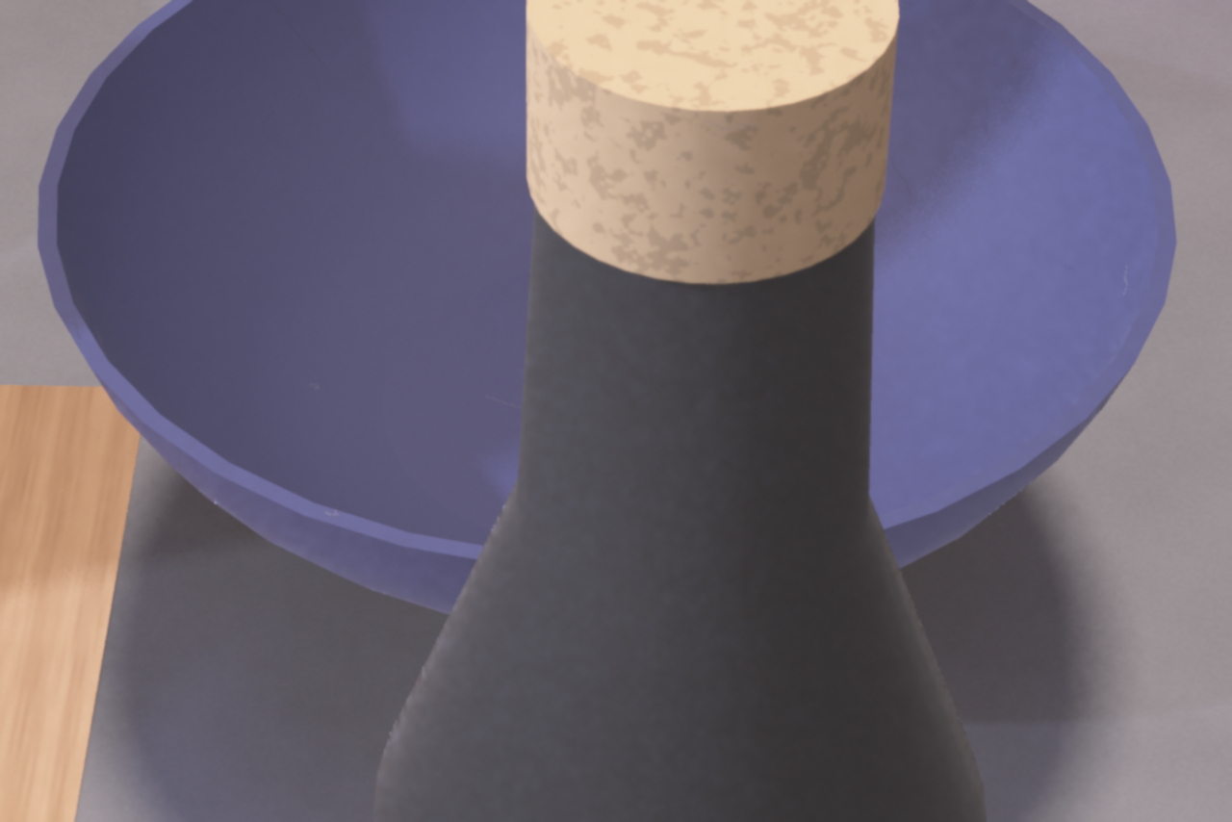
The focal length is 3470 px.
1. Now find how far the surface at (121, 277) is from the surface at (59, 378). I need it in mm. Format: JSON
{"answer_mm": 36}
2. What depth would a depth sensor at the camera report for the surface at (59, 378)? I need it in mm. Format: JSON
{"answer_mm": 601}
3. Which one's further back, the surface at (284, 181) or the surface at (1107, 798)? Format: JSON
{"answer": "surface at (284, 181)"}
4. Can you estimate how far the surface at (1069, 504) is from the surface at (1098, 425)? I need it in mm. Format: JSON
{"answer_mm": 22}
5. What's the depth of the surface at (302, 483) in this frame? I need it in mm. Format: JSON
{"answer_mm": 567}
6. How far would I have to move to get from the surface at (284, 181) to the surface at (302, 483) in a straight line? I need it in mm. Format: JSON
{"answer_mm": 70}
